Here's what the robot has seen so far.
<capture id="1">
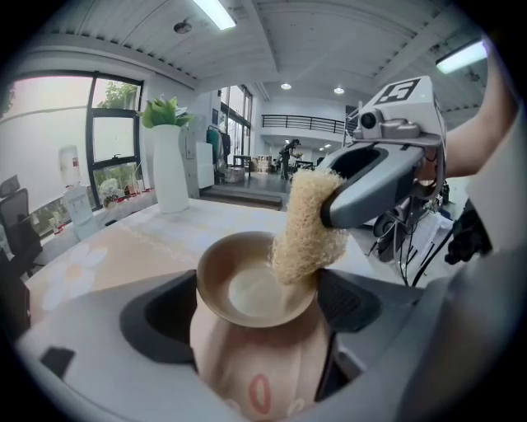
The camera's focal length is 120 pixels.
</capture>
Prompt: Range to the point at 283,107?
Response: 5.75 m

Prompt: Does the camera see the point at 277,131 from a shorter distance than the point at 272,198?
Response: no

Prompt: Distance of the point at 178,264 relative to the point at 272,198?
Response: 2.40 m

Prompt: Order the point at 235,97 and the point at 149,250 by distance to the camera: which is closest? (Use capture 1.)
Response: the point at 149,250

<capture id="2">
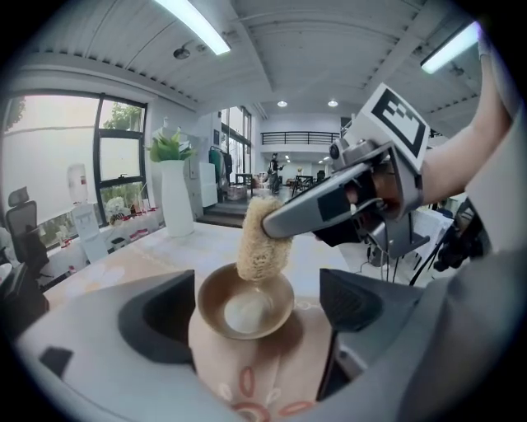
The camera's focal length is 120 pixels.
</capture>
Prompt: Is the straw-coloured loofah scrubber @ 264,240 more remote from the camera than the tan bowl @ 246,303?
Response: no

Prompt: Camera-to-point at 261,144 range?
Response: 6.10 m

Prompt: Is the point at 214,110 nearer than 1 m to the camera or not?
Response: no

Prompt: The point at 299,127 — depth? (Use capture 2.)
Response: 5.46 m

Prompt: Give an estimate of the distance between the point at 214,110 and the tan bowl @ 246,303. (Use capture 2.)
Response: 3.66 m

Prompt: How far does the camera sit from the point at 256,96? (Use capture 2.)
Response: 2.12 m

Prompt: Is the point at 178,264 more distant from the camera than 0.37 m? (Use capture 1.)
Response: no

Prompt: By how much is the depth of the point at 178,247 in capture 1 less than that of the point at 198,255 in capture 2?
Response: 0.08 m

